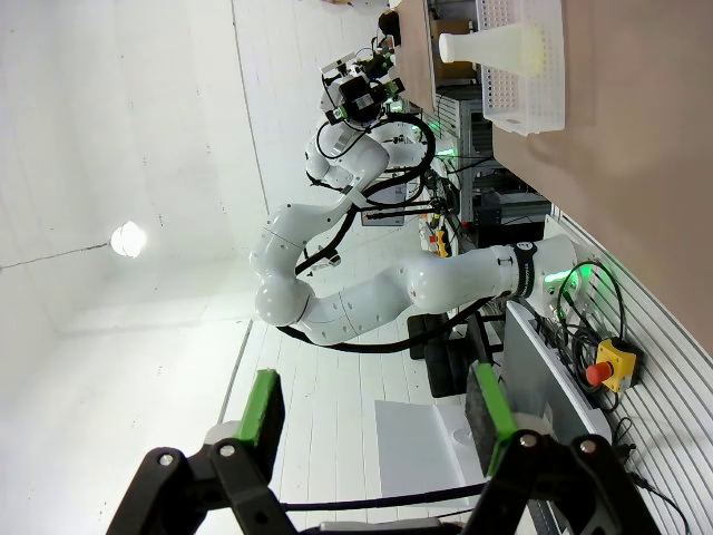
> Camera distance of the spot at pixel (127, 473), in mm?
About 2031 millimetres from the camera.
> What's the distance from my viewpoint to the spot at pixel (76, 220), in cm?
It's roughly 355.6 centimetres from the lens.
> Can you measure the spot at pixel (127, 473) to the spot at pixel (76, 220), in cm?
284.6 centimetres or so.
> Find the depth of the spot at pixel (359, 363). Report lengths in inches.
Maybe 117.7 inches.
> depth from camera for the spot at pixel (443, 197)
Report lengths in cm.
I'd say 210.3 centimetres.
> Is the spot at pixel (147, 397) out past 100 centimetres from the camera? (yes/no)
Yes.
